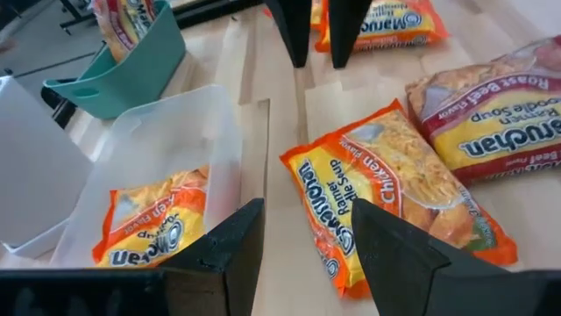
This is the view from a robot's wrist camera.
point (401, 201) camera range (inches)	8
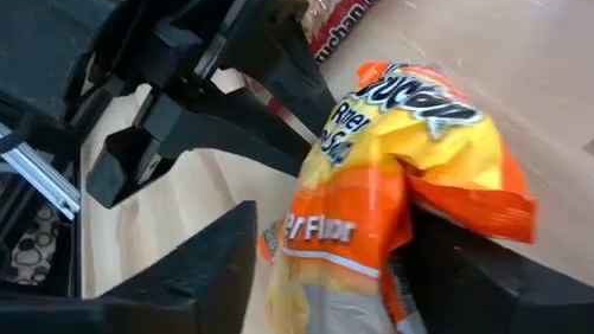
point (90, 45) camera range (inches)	4
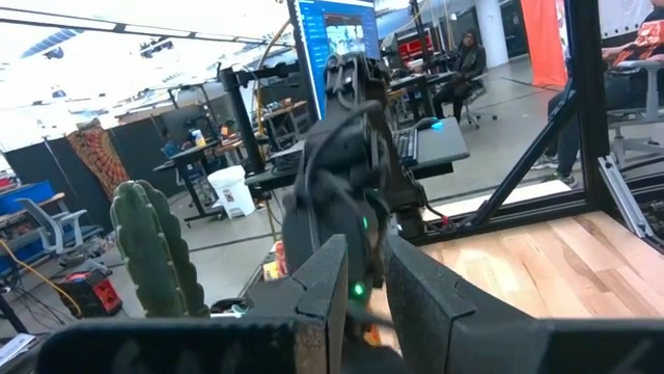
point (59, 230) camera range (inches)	145
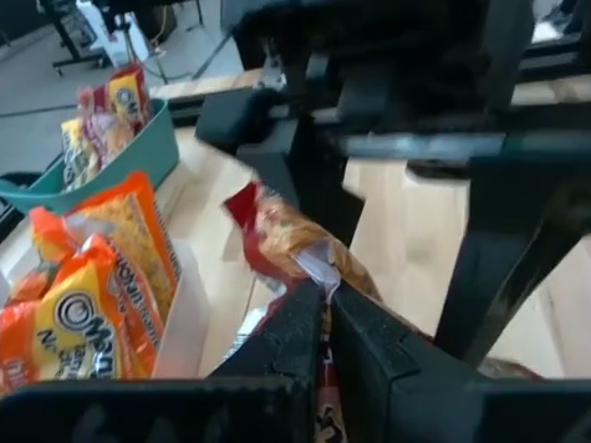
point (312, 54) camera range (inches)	5
